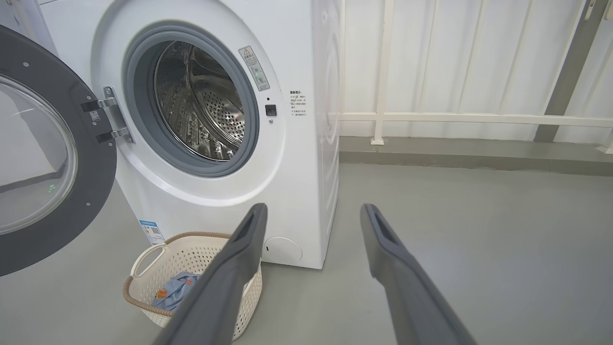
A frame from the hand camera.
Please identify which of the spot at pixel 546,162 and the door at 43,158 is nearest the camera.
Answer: door at 43,158
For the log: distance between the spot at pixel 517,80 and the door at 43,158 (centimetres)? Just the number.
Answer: 159.4
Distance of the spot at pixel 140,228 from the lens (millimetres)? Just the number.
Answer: 875
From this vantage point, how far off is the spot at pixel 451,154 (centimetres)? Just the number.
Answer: 111.9
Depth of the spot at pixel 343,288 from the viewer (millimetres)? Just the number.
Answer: 603
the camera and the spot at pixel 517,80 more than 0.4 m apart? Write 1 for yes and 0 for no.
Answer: 1
